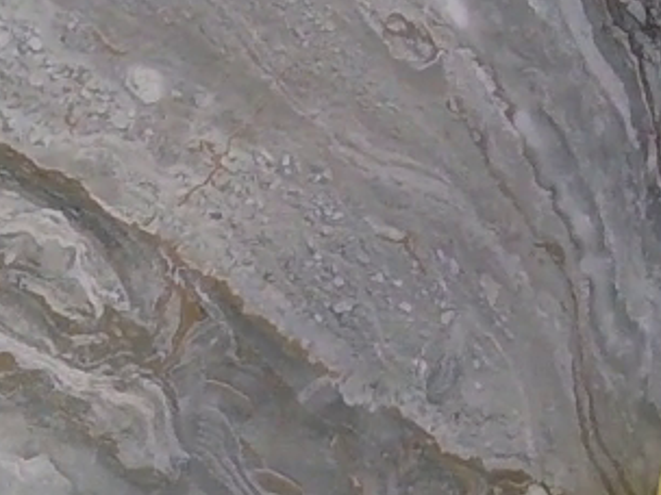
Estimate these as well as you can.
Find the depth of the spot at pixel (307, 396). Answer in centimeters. 24.1 centimeters
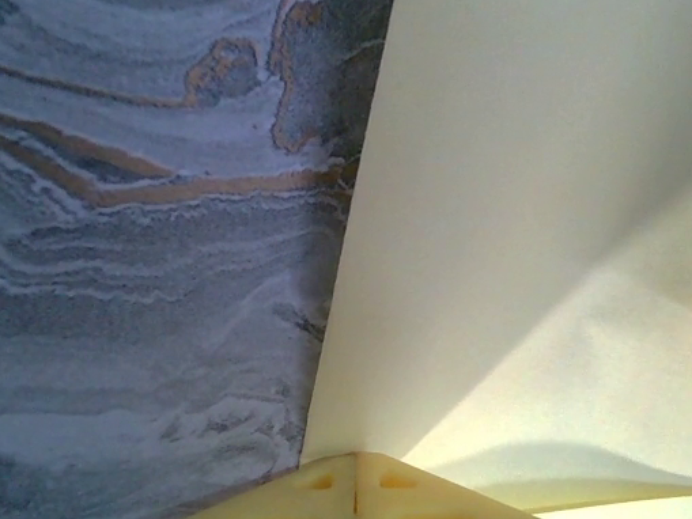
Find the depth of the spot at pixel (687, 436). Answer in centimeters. 14.2 centimeters
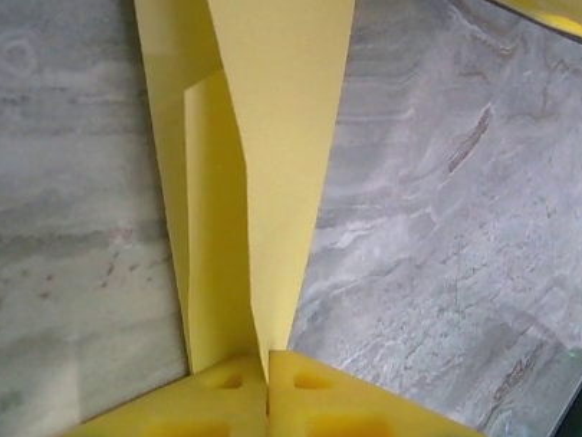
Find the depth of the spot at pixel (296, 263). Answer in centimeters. 9.2 centimeters
